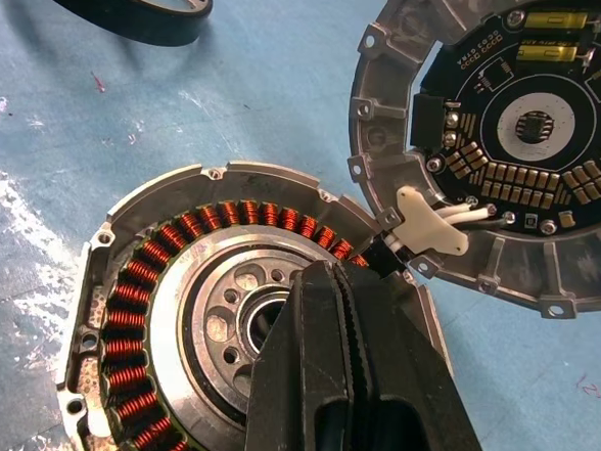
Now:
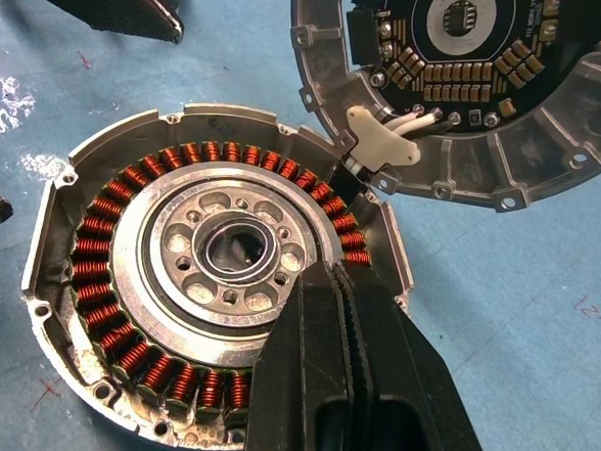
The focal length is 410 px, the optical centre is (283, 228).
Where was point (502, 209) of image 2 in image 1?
[549, 315]
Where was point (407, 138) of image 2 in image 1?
[457, 228]
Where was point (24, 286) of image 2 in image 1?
[55, 376]
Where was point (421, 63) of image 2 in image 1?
[484, 160]
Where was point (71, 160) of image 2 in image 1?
[109, 217]
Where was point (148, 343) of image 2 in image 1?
[187, 440]
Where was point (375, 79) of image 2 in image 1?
[433, 164]
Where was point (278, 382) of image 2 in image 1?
on the gripper
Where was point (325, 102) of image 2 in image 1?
[373, 176]
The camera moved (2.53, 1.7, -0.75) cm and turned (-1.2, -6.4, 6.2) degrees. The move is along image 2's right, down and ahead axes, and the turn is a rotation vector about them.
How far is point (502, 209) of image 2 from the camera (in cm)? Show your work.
In image 1: (549, 315)
Lens distortion: small
With the camera's turn undone = (549, 315) rotated by (1.2, 6.4, -6.2) degrees = (627, 279)
Shift in x = 627 - 502 = 125 px
Pixels from centre = 627 - 283 = 344 px
Depth = (focal length · move right - pixels from centre · move ahead) / shift = (410 · 2.53 - 344 · (-0.75)) / 125 = (1037.3 - (-258)) / 125 = 1295.3 / 125 = 10.4 cm
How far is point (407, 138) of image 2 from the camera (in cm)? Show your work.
In image 1: (457, 228)
Lens distortion: small
With the camera's turn undone = (457, 228) rotated by (1.2, 6.4, -6.2) degrees = (512, 197)
Shift in x = 512 - 407 = 105 px
Pixels from centre = 512 - 283 = 229 px
Depth = (focal length · move right - pixels from centre · move ahead) / shift = (410 · 2.53 - 229 · (-0.75)) / 105 = (1037.3 - (-171.75)) / 105 = 1209.05 / 105 = 11.5 cm
